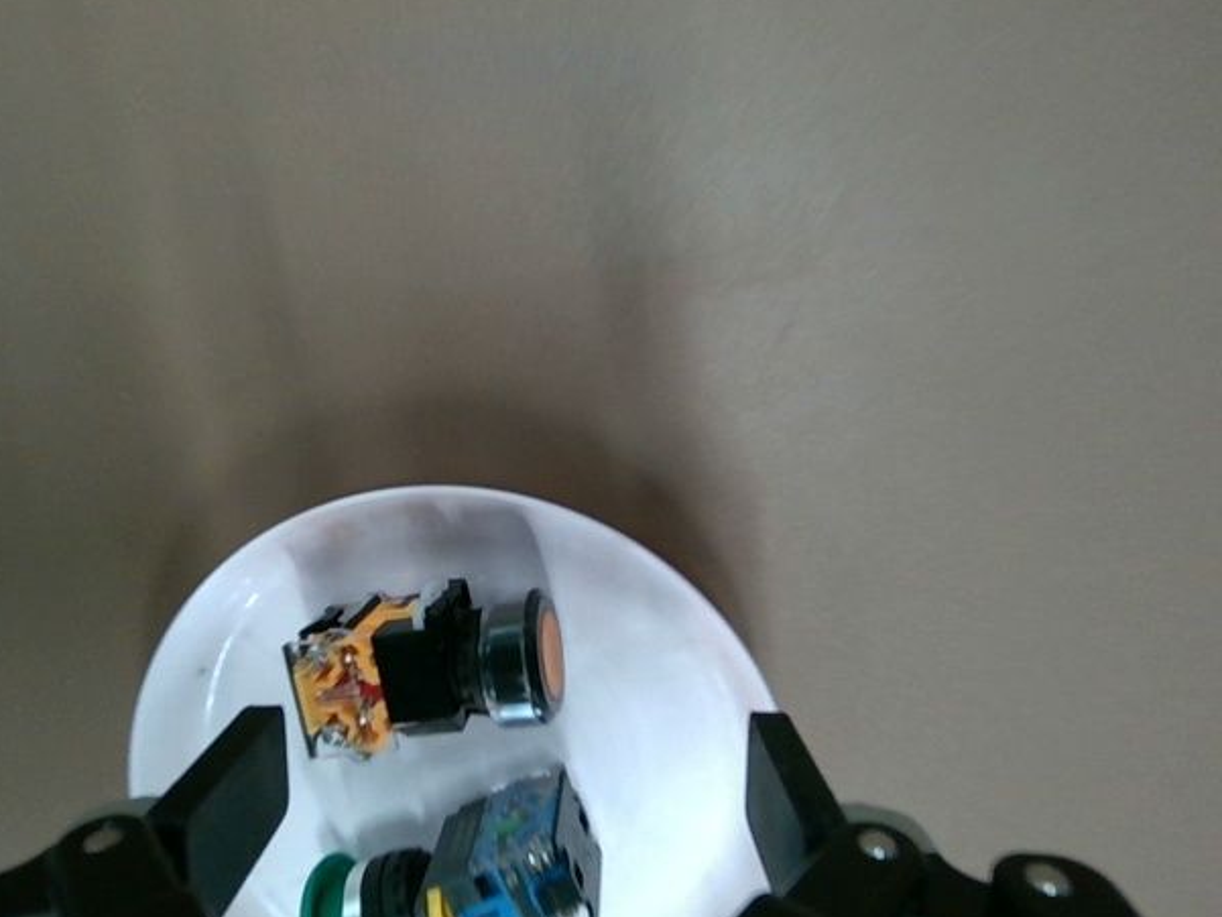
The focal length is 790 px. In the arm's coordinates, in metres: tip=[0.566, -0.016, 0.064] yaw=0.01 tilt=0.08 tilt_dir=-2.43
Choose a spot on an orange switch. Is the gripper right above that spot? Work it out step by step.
Orange switch: at (432, 671)
Going straight down, the gripper lands at: (539, 665)
Error right in the image ≈ -0.027 m
Error up in the image ≈ -0.002 m
Image right, in the arm's axes = (cos(yaw), sin(yaw)) = (cos(0.01), sin(0.01)) = (1.000, 0.010)
Image up, in the arm's axes = (-sin(yaw), cos(yaw)) = (-0.010, 1.000)
Move = error right * image right + error up * image up = -0.027 * (1.000, 0.010) + (-0.002) * (-0.010, 1.000) = (-0.027, -0.002) m
Goal = tip + move = (0.566, -0.016) + (-0.027, -0.002) = (0.539, -0.018) m
Length of the move = sqrt((-0.027)^2 + (-0.002)^2) = 0.027 m
Lined up (within 0.02 m)? 0.027 >= 0.02, so no
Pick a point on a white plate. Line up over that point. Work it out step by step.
White plate: at (674, 665)
Going straight down, the gripper lands at: (539, 665)
Error right in the image ≈ 0.035 m
Error up in the image ≈ -0.011 m
Image right, in the arm's axes = (cos(yaw), sin(yaw)) = (cos(0.01), sin(0.01)) = (1.000, 0.010)
Image up, in the arm's axes = (-sin(yaw), cos(yaw)) = (-0.010, 1.000)
Move = error right * image right + error up * image up = 0.035 * (1.000, 0.010) + (-0.011) * (-0.010, 1.000) = (0.035, -0.011) m
Goal = tip + move = (0.566, -0.016) + (0.035, -0.011) = (0.601, -0.027) m
Length of the move = sqrt(0.035^2 + (-0.011)^2) = 0.037 m
Lined up already (within 0.02 m)? 0.037 >= 0.02, so no
